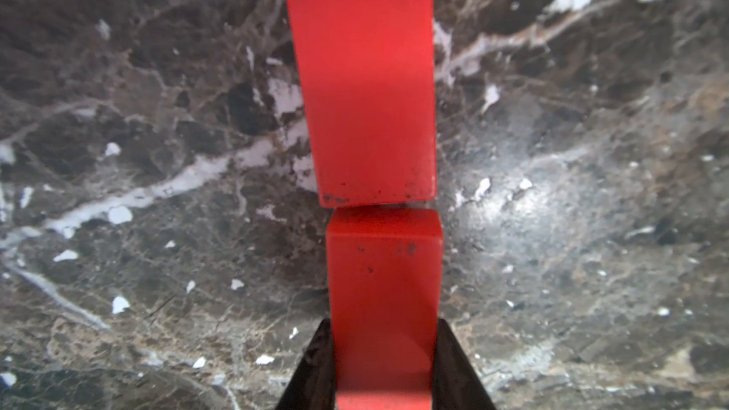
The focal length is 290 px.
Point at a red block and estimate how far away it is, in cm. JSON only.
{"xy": [383, 244], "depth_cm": 7.3}
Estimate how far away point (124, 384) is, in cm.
11.8
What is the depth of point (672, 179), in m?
0.08
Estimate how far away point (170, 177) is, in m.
0.09
